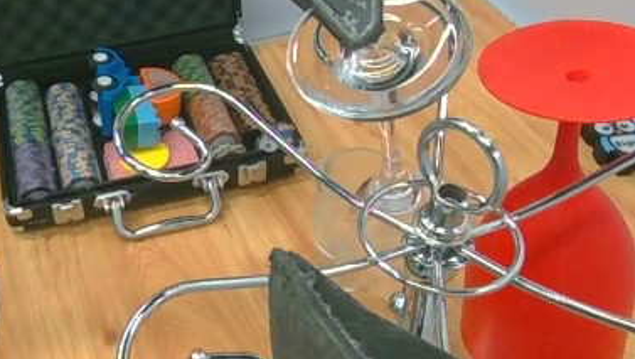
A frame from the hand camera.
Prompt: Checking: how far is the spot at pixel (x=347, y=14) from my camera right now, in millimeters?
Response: 288

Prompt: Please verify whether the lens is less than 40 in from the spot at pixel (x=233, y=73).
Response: Yep.

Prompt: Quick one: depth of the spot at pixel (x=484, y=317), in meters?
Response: 0.392

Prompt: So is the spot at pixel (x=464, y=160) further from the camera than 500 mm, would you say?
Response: Yep.

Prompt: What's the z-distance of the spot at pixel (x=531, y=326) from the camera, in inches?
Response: 14.9

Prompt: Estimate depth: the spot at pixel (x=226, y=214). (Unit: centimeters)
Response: 69.8

